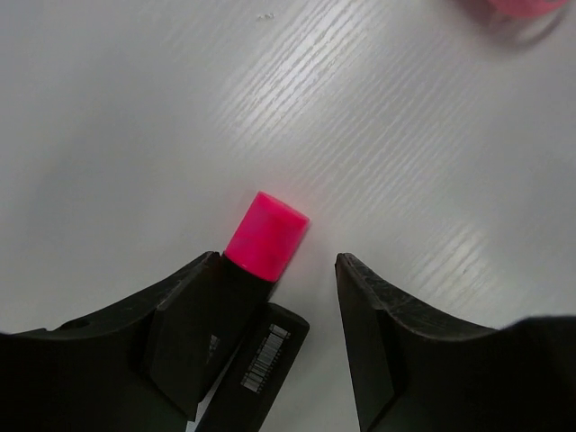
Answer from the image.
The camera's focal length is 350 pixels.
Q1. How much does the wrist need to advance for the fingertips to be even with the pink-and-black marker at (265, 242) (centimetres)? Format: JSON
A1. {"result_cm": 0.7}

